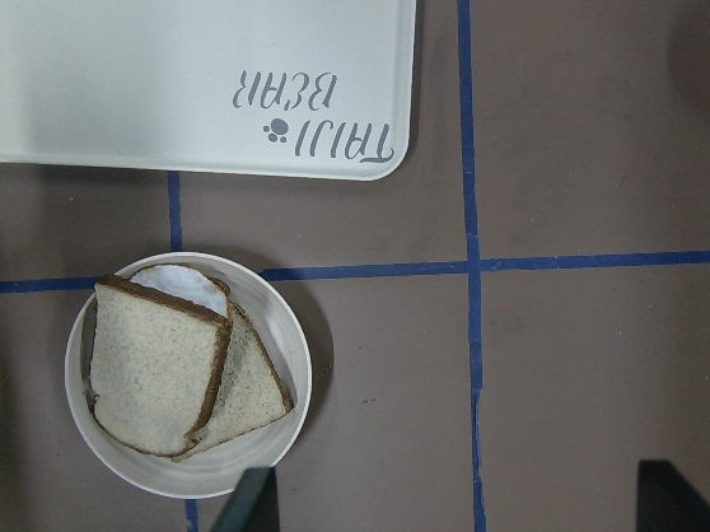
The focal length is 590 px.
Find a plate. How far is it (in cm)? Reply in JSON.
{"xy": [208, 474], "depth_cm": 48.9}
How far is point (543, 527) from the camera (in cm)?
49.0
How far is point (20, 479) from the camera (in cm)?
50.5
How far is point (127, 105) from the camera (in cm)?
48.0
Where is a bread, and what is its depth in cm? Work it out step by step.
Location: (159, 345)
Edge pixels: (91, 356), (219, 384)
Apparent size = √((219 − 91)² + (384 − 356)²) = 131 px
Physical size ≈ 10.8 cm
Depth = focal length × physical size / apparent size = 590 × 10.8 / 131 = 48.6 cm
